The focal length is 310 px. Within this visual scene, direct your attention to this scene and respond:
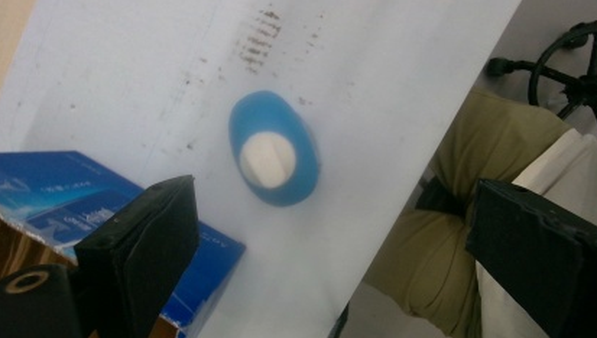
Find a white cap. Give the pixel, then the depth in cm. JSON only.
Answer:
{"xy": [266, 159], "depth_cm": 17.5}

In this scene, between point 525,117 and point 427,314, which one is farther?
point 427,314

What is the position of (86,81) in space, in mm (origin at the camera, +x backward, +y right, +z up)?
(-382, -259, 107)

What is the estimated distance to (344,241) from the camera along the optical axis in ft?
1.23

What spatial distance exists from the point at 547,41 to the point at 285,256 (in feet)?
3.50

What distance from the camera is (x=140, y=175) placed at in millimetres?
385

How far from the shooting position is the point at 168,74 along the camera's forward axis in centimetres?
37.3

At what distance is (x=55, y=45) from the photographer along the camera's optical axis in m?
0.38

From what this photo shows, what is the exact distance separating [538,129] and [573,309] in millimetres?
499

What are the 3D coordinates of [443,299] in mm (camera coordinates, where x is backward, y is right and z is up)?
(-480, 223, -202)

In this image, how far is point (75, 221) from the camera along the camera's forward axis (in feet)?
0.84

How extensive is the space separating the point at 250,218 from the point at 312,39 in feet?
0.73

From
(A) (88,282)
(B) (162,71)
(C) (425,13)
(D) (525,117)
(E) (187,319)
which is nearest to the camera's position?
(A) (88,282)

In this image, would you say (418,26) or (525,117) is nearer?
(418,26)

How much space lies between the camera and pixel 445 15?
34.6cm

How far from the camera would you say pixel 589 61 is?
3.015 ft

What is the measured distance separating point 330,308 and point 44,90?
443mm

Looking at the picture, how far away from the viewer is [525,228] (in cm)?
7.4
